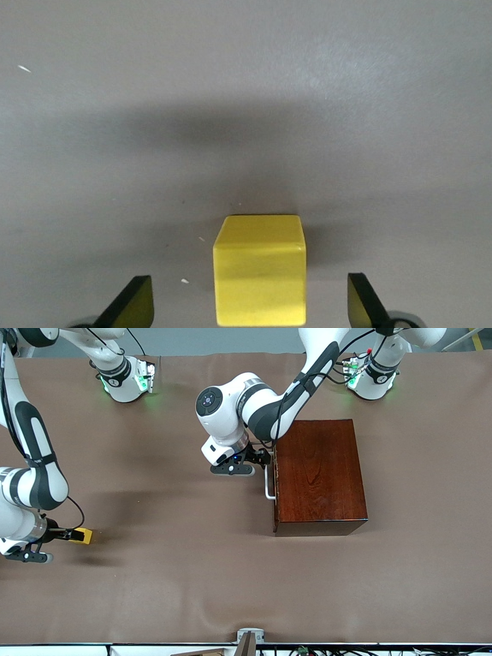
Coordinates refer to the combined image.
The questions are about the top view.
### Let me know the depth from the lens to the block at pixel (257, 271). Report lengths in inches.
Around 7.0 in.

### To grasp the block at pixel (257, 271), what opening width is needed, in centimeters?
Around 5.0 cm.

